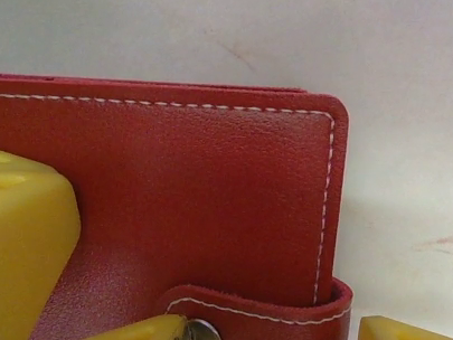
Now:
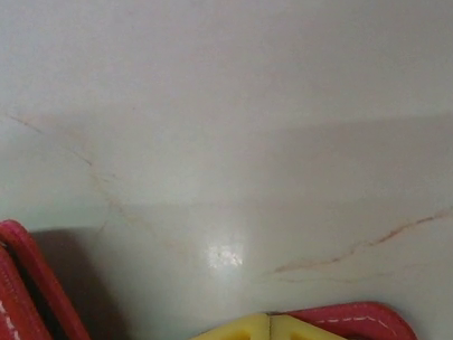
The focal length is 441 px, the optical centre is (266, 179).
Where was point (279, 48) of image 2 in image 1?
out of view
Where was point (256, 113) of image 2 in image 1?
out of view
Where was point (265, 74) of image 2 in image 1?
out of view
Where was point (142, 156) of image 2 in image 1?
[354, 117]
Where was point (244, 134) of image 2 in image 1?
out of view
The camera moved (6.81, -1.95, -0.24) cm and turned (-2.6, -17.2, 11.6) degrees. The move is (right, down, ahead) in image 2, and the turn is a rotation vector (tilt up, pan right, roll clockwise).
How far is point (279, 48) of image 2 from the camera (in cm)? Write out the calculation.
Same point in image 1: out of view, so can't triangulate
Depth ≈ 7.4 cm
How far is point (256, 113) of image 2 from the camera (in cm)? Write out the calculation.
Same point in image 1: out of view, so can't triangulate
Depth ≈ 7.9 cm
